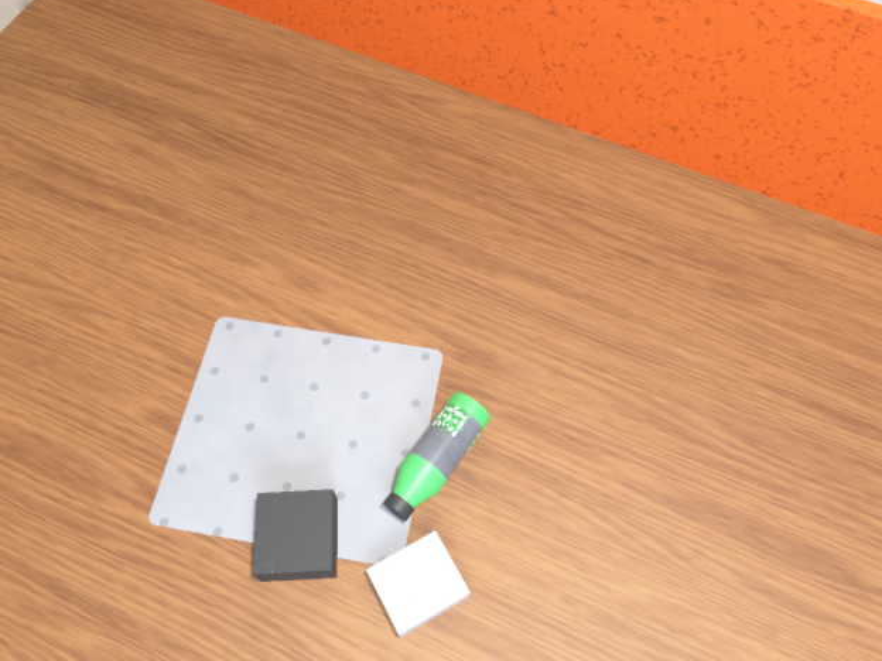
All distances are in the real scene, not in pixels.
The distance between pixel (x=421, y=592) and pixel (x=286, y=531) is 5.6 inches.
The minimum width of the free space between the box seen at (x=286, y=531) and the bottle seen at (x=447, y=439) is 1.9 inches.
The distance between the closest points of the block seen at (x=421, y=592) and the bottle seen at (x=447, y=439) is 0.9 inches.
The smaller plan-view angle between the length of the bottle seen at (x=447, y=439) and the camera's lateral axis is 55°.
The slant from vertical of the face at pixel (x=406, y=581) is 90°.
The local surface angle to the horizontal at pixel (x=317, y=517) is 0°.
